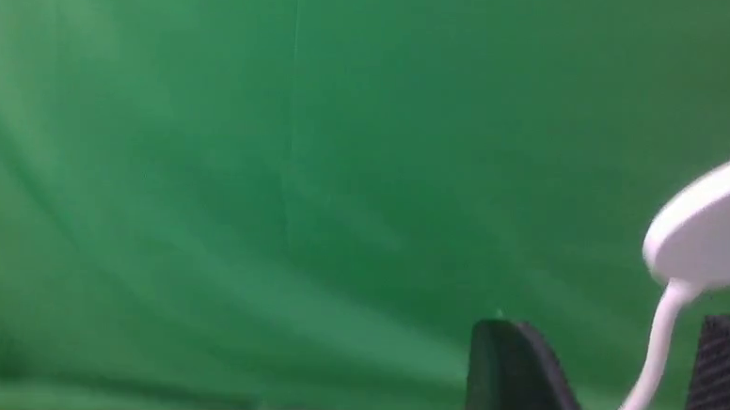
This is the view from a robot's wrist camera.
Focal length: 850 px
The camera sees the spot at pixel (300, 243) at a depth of 66.5 cm.
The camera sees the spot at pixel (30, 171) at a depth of 61.4 cm.
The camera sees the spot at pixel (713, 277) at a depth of 33.8 cm.
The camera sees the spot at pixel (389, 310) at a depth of 68.9 cm.
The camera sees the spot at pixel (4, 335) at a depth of 63.6 cm.
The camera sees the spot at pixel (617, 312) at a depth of 71.2 cm.
